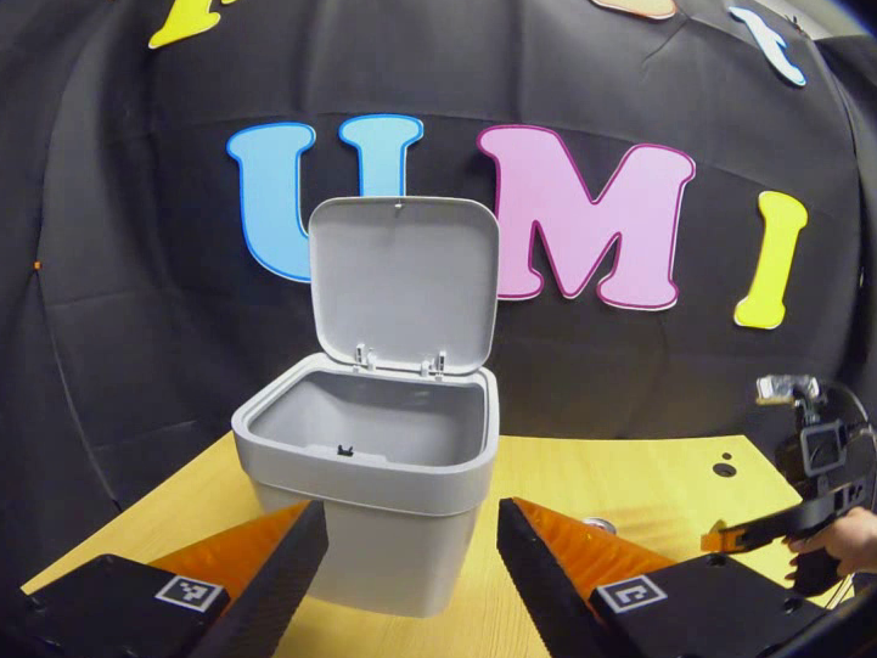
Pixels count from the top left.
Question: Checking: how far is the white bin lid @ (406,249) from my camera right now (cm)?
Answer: 37.5

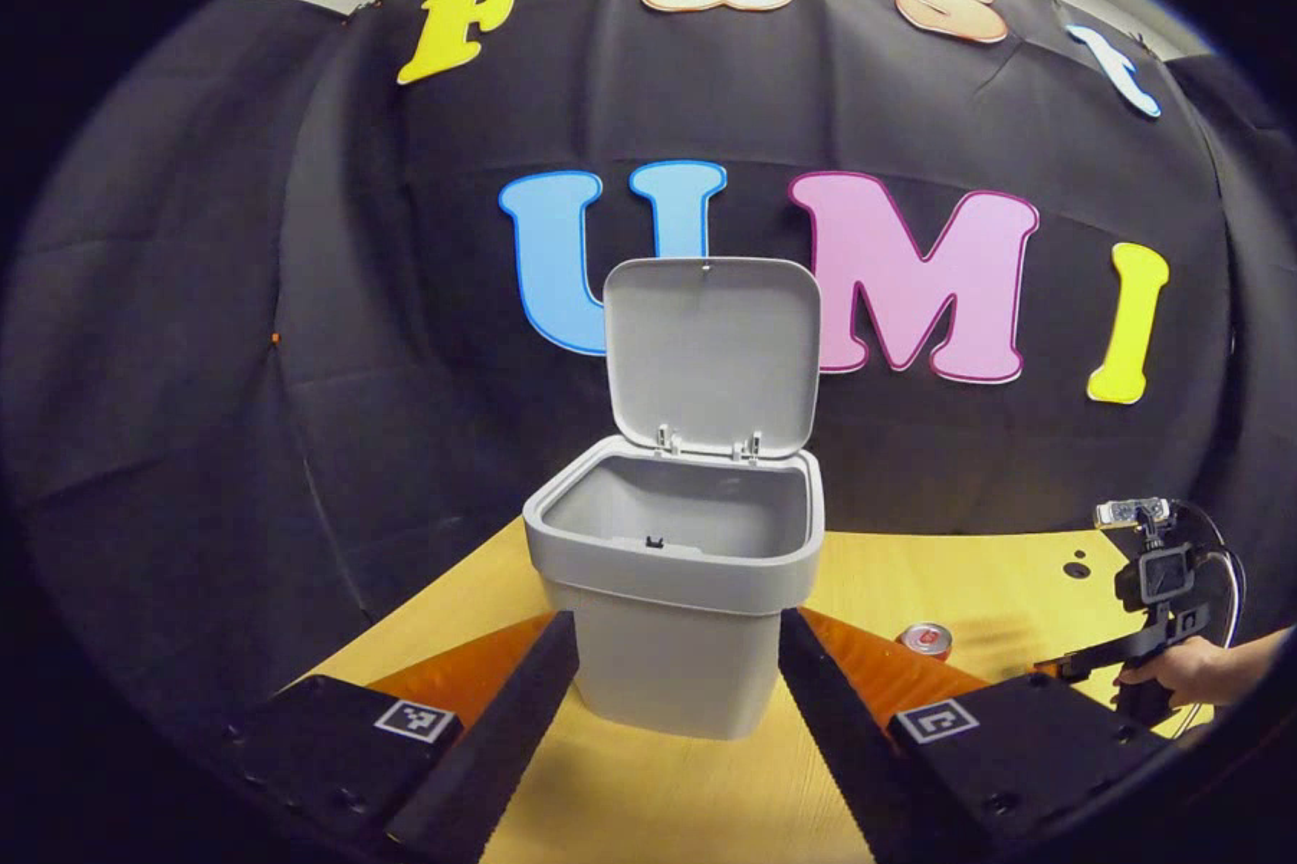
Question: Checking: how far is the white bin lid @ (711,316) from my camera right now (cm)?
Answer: 39.3

